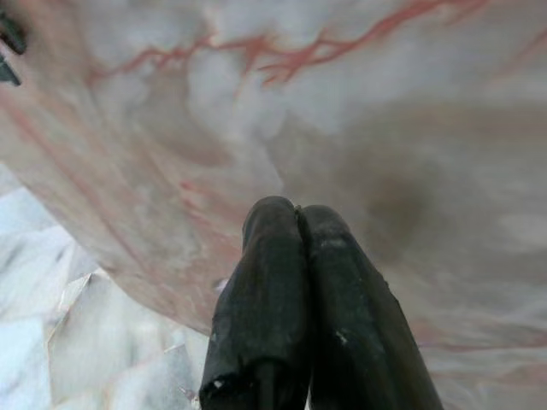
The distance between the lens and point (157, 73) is 17.2 centimeters.
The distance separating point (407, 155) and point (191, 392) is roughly 83.0 centimeters.
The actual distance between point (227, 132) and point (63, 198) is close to 31.7 centimeters.
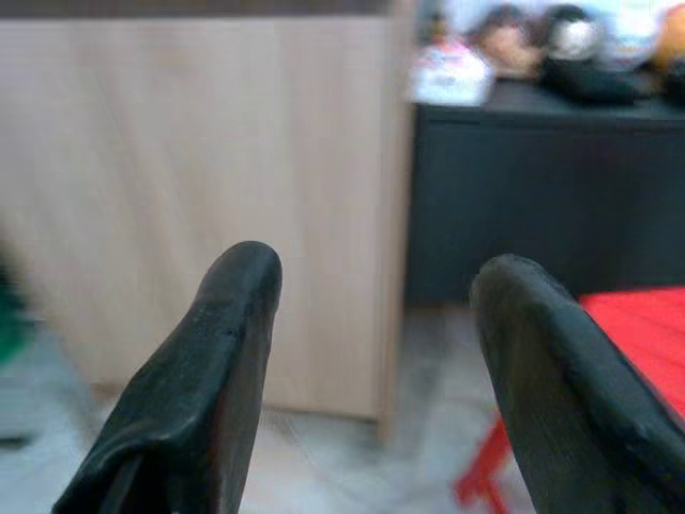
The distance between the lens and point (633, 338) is 39.8 centimeters.
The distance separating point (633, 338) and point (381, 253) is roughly 26.6 centimeters.
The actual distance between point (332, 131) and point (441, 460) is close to 61.9 centimeters.
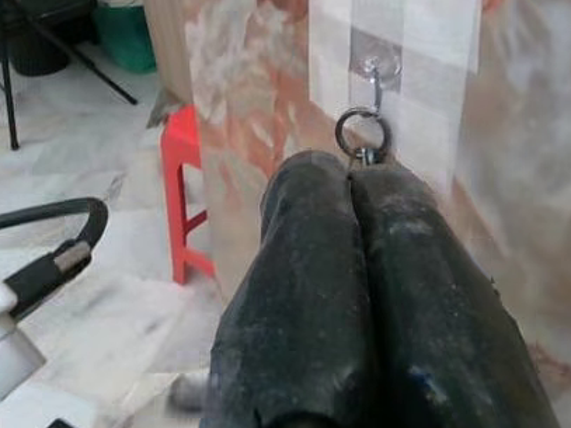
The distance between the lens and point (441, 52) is 21.7 centimeters.
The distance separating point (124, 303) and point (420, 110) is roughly 116.0 centimeters.
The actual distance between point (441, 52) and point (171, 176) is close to 92.0 centimeters.
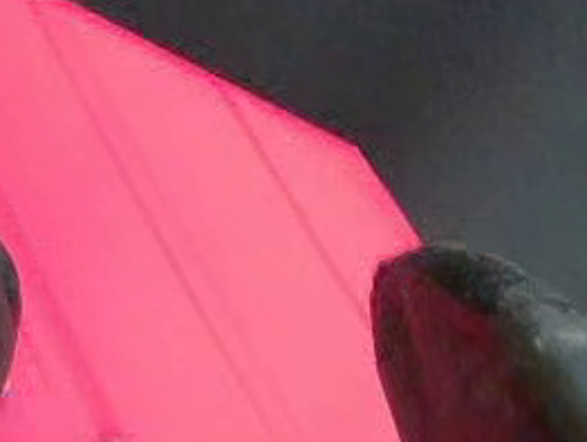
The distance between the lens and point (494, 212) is 46.3 centimeters.
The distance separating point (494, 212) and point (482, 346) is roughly 39.4 centimeters.
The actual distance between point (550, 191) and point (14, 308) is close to 38.4 centimeters.
